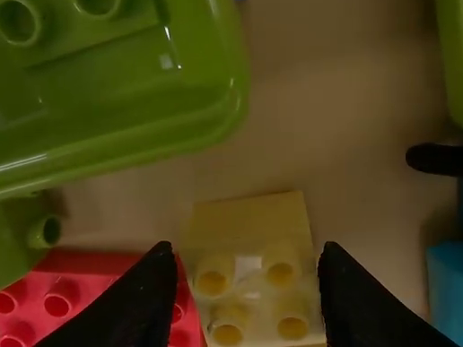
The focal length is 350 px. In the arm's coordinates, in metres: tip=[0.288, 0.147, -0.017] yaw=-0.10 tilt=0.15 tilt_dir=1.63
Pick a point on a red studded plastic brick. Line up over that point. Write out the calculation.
Red studded plastic brick: pixel (72, 274)
Going straight down, the gripper lands at: (246, 262)
Error right in the image ~ -0.049 m
Error up in the image ~ -0.006 m
Image right, in the arm's axes = (cos(yaw), sin(yaw)) = (cos(-0.10), sin(-0.10)) = (0.995, -0.100)
Image up, in the arm's axes = (-sin(yaw), cos(yaw)) = (0.100, 0.995)
Move = error right * image right + error up * image up = -0.049 * (0.995, -0.100) + (-0.006) * (0.100, 0.995) = (-0.049, -0.001) m
Target = tip + move = (0.288, 0.147) + (-0.049, -0.001) = (0.239, 0.146) m
Distance to move = sqrt((-0.049)**2 + (-0.001)**2) = 0.049 m
Lined up to begin with (within 0.02 m)? 0.049 >= 0.02, so no
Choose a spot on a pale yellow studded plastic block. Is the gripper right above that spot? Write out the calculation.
Pale yellow studded plastic block: pixel (250, 222)
Going straight down, the gripper lands at: (246, 262)
Error right in the image ~ 0.002 m
Error up in the image ~ 0.014 m
Image right, in the arm's axes = (cos(yaw), sin(yaw)) = (cos(-0.10), sin(-0.10)) = (0.995, -0.100)
Image up, in the arm's axes = (-sin(yaw), cos(yaw)) = (0.100, 0.995)
Move = error right * image right + error up * image up = 0.002 * (0.995, -0.100) + 0.014 * (0.100, 0.995) = (0.003, 0.014) m
Target = tip + move = (0.288, 0.147) + (0.003, 0.014) = (0.291, 0.161) m
Distance to move = sqrt(0.003**2 + 0.014**2) = 0.014 m
Lined up (within 0.02 m)? 0.014 < 0.02, so yes
